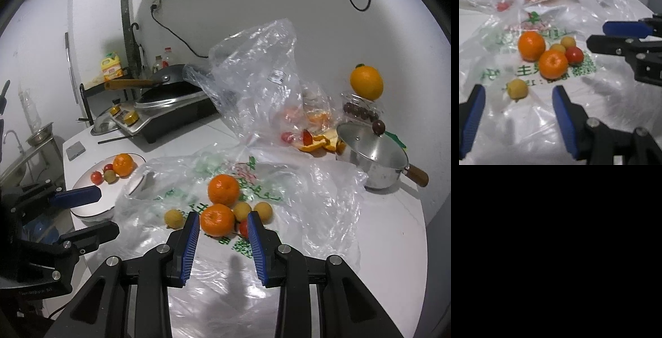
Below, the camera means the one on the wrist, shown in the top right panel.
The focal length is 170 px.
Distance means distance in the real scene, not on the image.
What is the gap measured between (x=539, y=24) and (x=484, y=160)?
228 mm

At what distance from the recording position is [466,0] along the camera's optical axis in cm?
33.9

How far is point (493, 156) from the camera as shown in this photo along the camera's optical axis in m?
0.164

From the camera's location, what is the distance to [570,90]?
238 millimetres

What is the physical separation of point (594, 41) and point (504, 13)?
19.7 centimetres

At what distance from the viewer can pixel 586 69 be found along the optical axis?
26.6 cm

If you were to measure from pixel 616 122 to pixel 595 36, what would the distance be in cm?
11.6

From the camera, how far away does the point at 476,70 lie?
0.720 ft

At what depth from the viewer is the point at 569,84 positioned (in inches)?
9.63

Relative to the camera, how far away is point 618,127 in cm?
20.6

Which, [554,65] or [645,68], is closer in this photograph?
[645,68]

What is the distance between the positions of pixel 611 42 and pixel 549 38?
16.8 cm

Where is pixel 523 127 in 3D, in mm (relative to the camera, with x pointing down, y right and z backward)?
(54, -41, -193)

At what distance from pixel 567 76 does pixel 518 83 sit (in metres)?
0.075

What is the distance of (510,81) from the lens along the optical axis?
0.774 ft

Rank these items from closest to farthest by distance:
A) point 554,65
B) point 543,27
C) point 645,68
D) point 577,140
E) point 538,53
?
point 577,140 < point 645,68 < point 554,65 < point 538,53 < point 543,27

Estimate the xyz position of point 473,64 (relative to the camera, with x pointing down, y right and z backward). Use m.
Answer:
(-0.022, -0.119, -0.215)

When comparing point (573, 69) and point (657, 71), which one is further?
point (573, 69)

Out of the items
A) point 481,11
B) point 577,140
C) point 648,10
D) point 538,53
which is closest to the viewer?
point 577,140

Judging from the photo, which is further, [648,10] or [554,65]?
[648,10]

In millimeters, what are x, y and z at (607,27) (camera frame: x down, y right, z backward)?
(-61, 57, -190)

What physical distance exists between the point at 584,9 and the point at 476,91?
22.7cm

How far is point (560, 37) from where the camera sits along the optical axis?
0.990 ft
